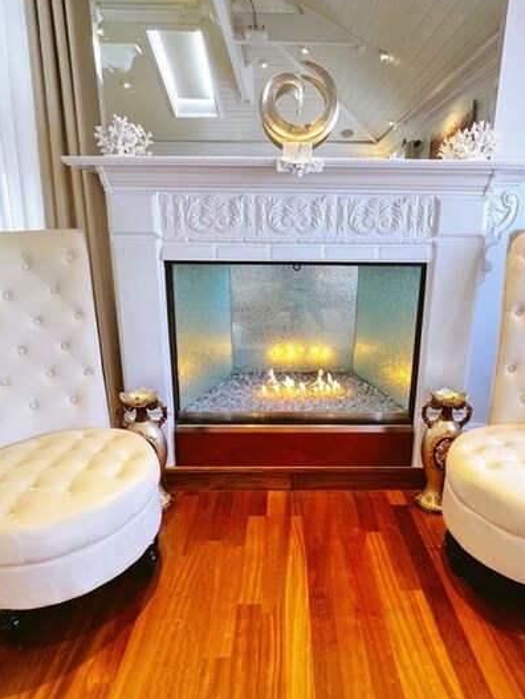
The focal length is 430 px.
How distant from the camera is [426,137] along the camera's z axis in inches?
71.0

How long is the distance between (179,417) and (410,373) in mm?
1119

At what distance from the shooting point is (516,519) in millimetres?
1155

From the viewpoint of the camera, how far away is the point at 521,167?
1.62m

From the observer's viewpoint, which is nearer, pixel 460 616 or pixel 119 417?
pixel 460 616

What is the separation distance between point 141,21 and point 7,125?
2.37ft

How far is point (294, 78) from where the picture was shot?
174 cm

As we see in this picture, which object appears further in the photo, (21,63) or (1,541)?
(21,63)

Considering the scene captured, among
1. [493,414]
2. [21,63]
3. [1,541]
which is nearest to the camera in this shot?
[1,541]

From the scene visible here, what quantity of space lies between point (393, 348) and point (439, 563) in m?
0.98

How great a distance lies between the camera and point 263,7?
5.77 ft

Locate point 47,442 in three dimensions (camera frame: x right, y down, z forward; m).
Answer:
(-0.73, 0.32, 1.55)

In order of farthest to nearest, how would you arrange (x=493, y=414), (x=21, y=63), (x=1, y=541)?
(x=21, y=63) → (x=493, y=414) → (x=1, y=541)

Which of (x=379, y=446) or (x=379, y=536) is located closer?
(x=379, y=536)

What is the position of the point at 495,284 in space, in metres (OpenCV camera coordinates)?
(1.15, -0.31, 2.05)

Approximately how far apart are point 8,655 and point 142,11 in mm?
2273

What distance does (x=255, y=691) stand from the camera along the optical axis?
3.68 feet

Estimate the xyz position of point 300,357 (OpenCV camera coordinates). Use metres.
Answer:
(0.21, 0.05, 2.32)

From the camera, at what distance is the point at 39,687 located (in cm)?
119

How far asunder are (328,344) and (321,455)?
586 mm

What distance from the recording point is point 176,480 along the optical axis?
2048 millimetres

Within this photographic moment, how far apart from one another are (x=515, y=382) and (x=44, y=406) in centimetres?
176

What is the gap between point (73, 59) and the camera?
1881mm
